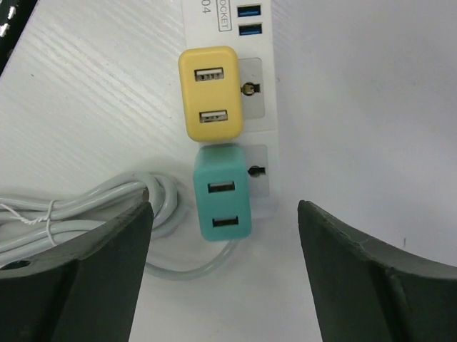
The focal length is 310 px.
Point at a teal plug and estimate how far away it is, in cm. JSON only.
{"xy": [221, 169], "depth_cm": 14.3}
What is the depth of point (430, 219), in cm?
23.2
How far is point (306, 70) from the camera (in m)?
0.202
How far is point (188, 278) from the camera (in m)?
0.241
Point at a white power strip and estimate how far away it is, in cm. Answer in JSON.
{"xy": [221, 24], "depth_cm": 16.6}
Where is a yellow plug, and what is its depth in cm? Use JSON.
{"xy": [208, 64], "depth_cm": 13.0}
